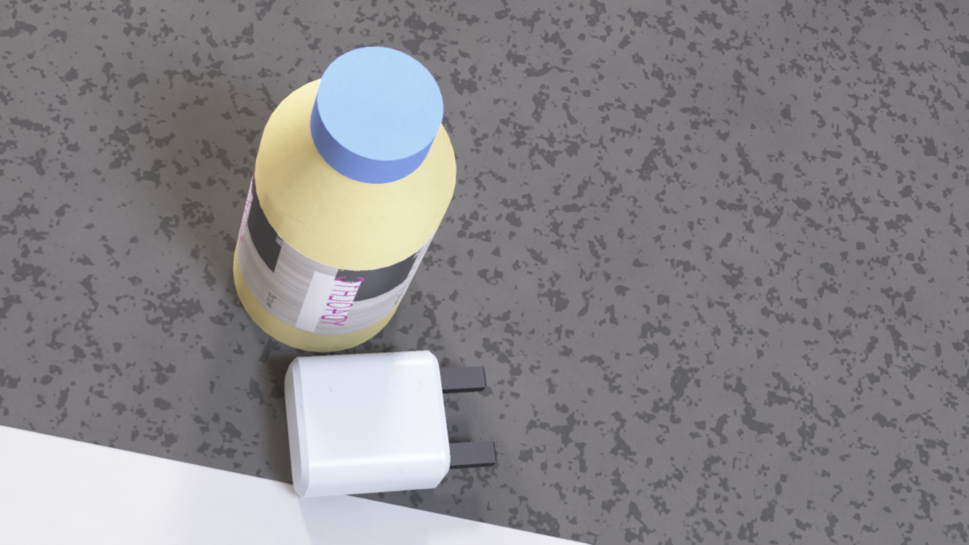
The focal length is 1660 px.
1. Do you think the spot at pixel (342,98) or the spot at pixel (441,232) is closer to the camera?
Of the spot at pixel (342,98) and the spot at pixel (441,232), the camera is closer to the spot at pixel (342,98).
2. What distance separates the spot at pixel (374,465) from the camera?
Looking through the camera, the spot at pixel (374,465) is about 44.4 cm away.
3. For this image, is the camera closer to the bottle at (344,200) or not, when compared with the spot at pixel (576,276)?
Yes.
